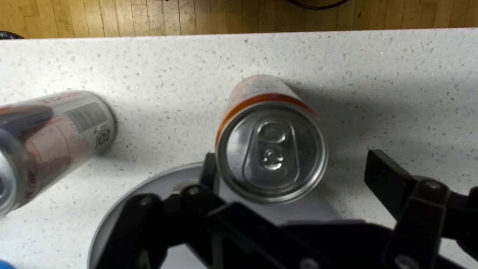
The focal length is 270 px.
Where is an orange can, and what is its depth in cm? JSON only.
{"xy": [271, 145], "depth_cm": 13.1}
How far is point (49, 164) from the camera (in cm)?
15.9
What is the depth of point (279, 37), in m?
0.216
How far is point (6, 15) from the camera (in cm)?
104.6
